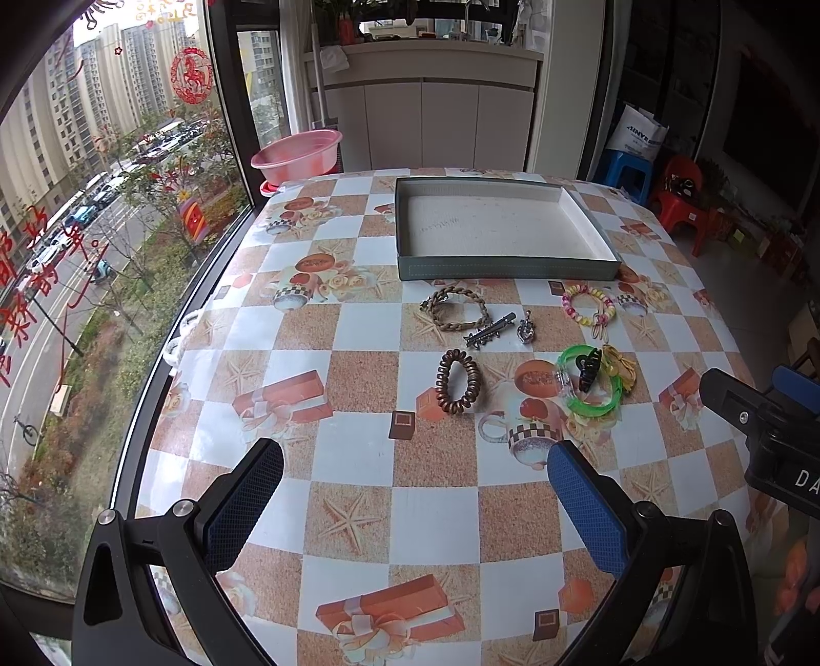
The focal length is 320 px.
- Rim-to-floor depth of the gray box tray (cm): 3 centimetres
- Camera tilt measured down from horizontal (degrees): 51°
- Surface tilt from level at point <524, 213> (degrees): 1°
